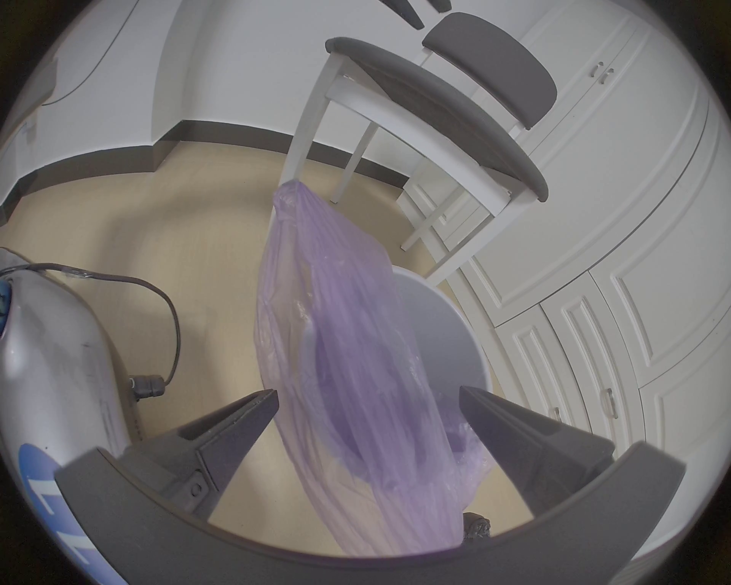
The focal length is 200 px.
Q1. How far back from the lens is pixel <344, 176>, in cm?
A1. 63.3 cm.

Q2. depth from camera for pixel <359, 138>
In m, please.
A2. 0.803 m.

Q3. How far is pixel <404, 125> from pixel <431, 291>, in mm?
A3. 230 mm.

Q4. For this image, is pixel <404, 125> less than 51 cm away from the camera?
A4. Yep.

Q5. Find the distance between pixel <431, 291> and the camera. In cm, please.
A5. 25.4 cm.

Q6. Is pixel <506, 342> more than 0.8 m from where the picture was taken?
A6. Nope.

